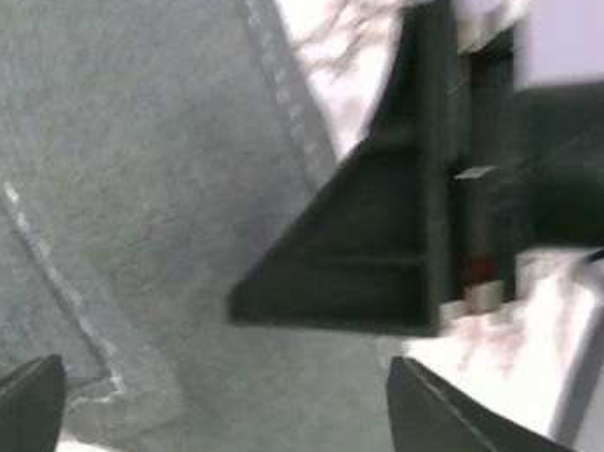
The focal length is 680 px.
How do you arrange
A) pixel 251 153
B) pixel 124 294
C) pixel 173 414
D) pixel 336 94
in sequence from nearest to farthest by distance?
pixel 173 414
pixel 124 294
pixel 251 153
pixel 336 94

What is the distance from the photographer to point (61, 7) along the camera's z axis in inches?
11.87

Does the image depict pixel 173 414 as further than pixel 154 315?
No

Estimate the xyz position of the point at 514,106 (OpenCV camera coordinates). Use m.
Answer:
(0.061, -0.034, 0.207)

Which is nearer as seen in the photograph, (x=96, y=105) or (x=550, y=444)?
(x=550, y=444)

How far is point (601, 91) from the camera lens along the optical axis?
0.22 metres

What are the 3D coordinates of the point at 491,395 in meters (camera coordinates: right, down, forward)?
(0.119, 0.107, 0.431)

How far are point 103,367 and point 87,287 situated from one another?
0.111ft

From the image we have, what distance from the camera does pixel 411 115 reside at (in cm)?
21.2

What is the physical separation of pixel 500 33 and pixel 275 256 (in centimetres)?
9.7

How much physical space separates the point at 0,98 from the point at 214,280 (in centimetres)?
11.9

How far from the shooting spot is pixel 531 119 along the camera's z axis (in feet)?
0.71

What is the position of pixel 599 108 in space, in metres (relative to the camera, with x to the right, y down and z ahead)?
(0.088, -0.035, 0.213)

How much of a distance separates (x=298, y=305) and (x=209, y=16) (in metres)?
0.19

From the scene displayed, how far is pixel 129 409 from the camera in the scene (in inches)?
9.53

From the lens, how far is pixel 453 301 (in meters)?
0.21

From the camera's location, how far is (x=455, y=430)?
4.03 inches

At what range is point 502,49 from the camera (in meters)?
0.20

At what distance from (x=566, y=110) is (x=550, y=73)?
33.3 centimetres

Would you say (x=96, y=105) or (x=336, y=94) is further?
(x=336, y=94)

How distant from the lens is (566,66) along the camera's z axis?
51.5 centimetres

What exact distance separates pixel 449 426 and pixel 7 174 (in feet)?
0.69

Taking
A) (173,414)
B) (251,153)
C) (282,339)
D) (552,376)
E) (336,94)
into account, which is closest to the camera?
(173,414)
